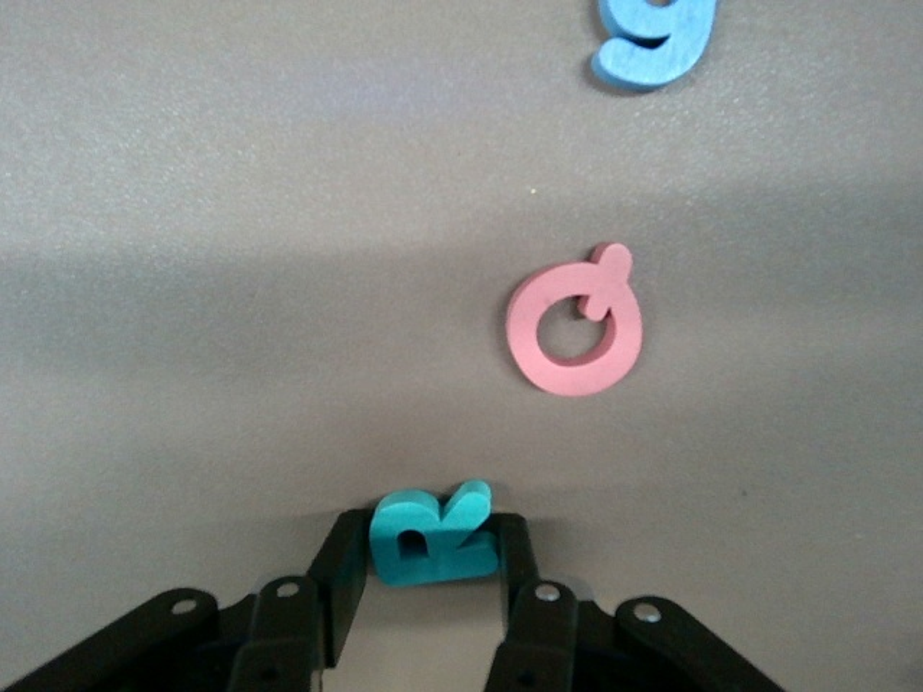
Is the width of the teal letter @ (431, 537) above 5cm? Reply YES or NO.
NO.
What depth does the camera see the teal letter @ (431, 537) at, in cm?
14.6
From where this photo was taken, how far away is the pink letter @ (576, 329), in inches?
5.6
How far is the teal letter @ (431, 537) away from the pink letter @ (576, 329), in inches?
2.6
